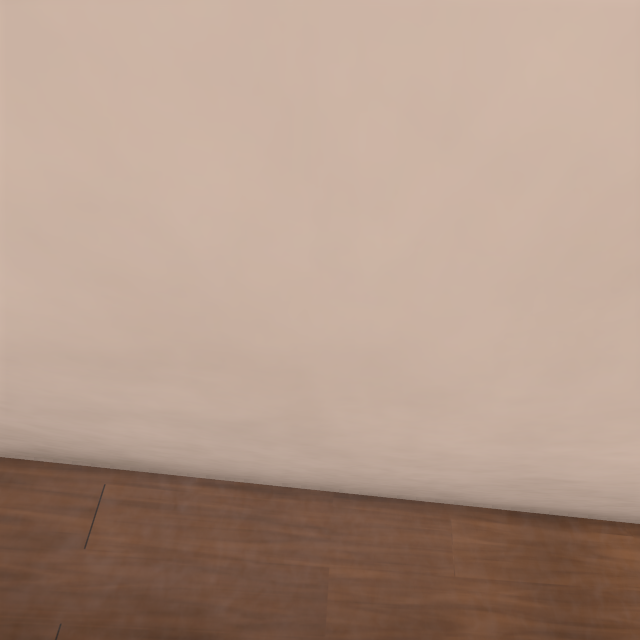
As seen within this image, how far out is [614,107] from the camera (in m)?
0.089

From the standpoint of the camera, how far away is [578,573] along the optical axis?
3.888 ft

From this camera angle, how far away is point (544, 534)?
1.217 meters

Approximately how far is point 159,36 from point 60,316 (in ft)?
0.589

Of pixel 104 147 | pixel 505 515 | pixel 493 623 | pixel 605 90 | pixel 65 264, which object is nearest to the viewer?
pixel 605 90

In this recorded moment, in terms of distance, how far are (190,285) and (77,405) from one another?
1.054 ft

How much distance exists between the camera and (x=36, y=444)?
72.1 cm

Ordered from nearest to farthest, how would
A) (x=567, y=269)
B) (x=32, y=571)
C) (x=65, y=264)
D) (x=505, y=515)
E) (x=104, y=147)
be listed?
1. (x=104, y=147)
2. (x=567, y=269)
3. (x=65, y=264)
4. (x=32, y=571)
5. (x=505, y=515)

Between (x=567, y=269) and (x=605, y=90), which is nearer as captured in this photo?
(x=605, y=90)

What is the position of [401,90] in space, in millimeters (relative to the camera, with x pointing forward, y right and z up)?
(89, 19, 53)

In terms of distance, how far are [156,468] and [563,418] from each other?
0.919 metres

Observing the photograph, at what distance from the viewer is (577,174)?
10.5cm

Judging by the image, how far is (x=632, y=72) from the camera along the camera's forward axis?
0.269ft

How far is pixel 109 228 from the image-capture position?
0.466 ft

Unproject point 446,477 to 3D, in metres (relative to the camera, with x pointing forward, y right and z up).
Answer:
(0.666, 0.218, -0.272)

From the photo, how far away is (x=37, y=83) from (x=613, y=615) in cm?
170.2

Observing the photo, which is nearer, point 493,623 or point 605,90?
point 605,90

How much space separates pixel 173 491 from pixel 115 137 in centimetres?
114.0

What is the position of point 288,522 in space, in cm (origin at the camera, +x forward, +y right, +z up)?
(108.4, -8.8, -56.9)

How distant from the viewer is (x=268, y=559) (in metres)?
1.034

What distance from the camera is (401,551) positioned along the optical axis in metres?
1.110

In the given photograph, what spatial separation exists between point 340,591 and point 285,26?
4.073 ft

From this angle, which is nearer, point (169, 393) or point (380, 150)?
point (380, 150)
